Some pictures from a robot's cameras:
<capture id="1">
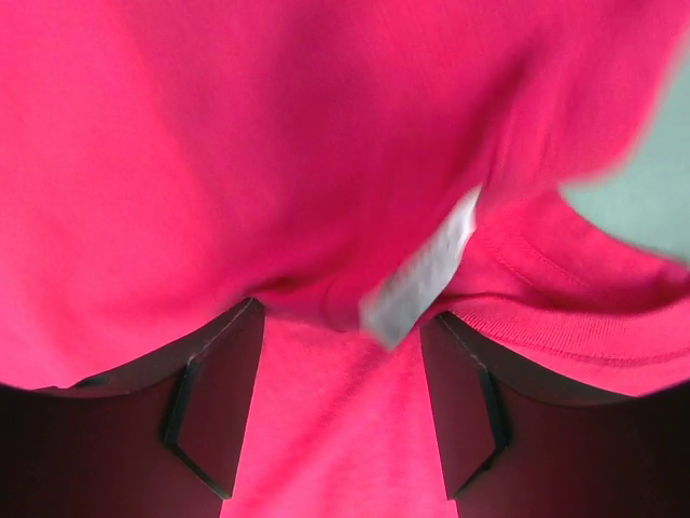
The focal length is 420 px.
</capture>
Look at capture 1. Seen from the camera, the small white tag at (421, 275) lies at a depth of thirteen centimetres.
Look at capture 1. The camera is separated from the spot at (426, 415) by seventeen centimetres.
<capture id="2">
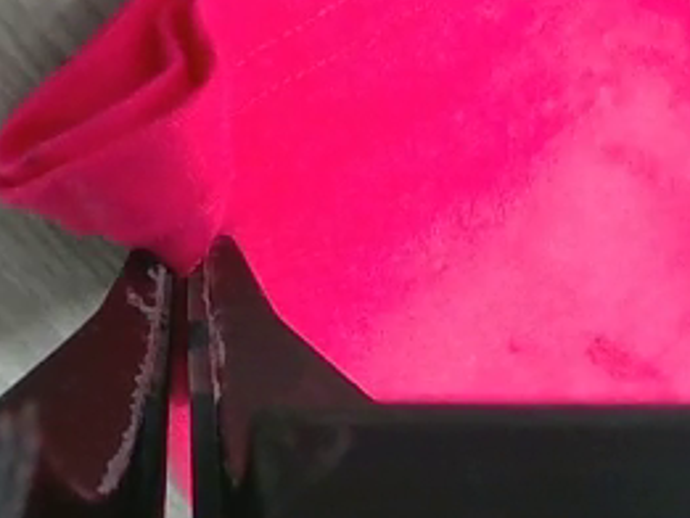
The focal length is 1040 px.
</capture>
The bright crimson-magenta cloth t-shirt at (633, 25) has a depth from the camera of seventeen centimetres.
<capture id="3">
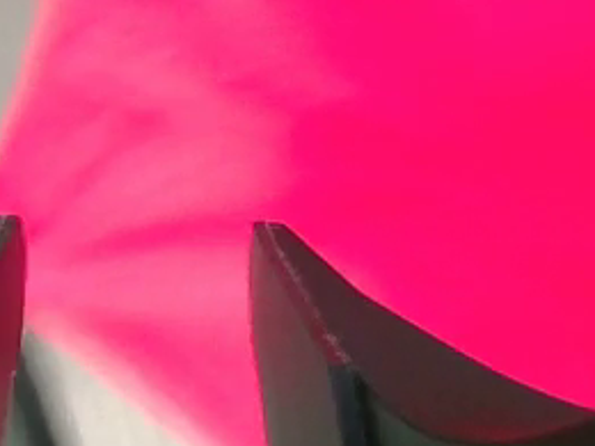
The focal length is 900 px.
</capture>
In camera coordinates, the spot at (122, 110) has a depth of twenty-four centimetres.
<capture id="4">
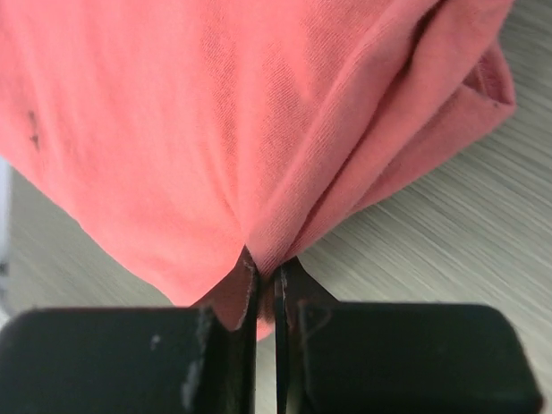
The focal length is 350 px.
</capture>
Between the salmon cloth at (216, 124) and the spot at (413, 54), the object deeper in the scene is the salmon cloth at (216, 124).
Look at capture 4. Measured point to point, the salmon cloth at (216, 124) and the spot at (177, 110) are three centimetres apart.
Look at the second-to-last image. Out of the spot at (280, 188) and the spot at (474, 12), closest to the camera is the spot at (474, 12).
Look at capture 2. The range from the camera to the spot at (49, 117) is thirteen centimetres.
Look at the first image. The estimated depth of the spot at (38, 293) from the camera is sixteen centimetres.
